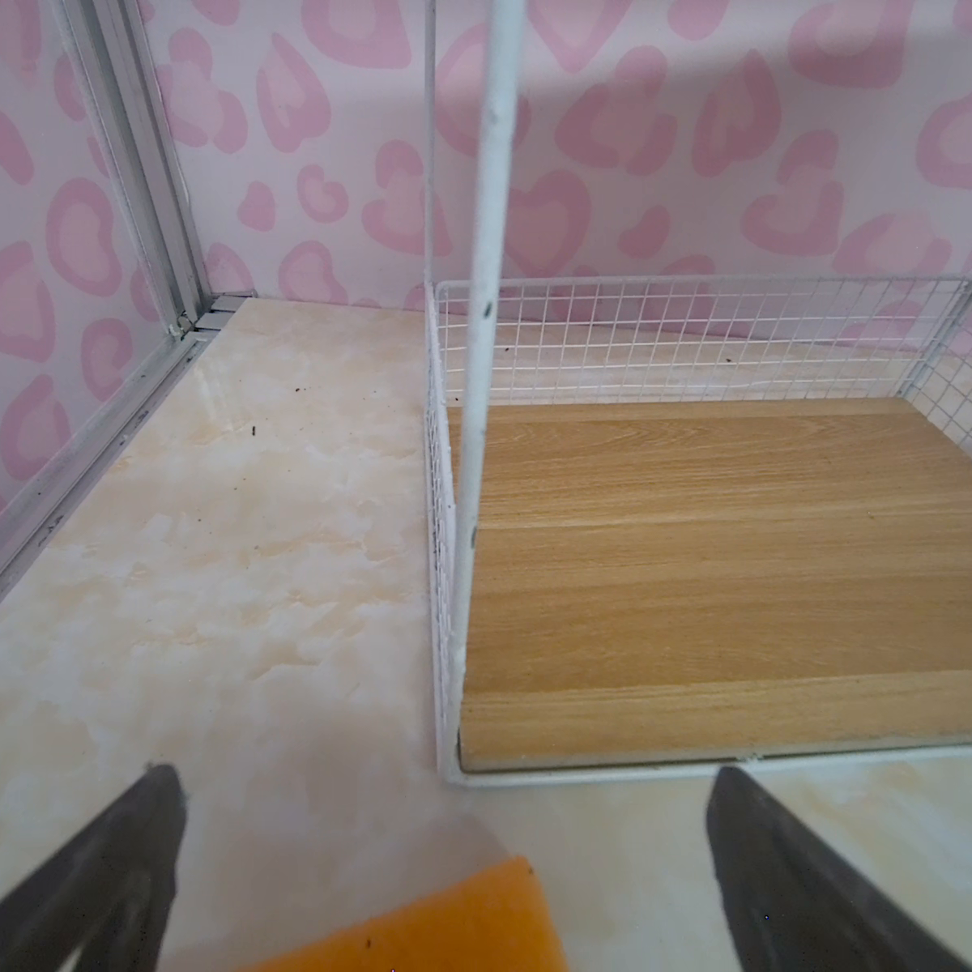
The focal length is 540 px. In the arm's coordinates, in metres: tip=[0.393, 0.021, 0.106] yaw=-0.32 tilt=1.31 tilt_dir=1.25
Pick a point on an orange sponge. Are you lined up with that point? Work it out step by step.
Orange sponge: at (485, 926)
Going straight down, the gripper lands at: (430, 919)
Gap right in the picture ≈ 0.015 m
Gap up in the picture ≈ -0.001 m
Picture right, in the arm's axes = (cos(yaw), sin(yaw)) = (cos(-0.32), sin(-0.32)) = (0.949, -0.315)
Picture up, in the arm's axes = (-sin(yaw), cos(yaw)) = (0.315, 0.949)
Move = gap right * picture right + gap up * picture up = 0.015 * (0.949, -0.315) + (-0.001) * (0.315, 0.949) = (0.014, -0.006) m
Target = tip + move = (0.393, 0.021) + (0.014, -0.006) = (0.407, 0.015) m
Distance to move = sqrt(0.014^2 + (-0.006)^2) = 0.015 m
Lined up (within 0.02 m)? 0.015 < 0.02, so yes
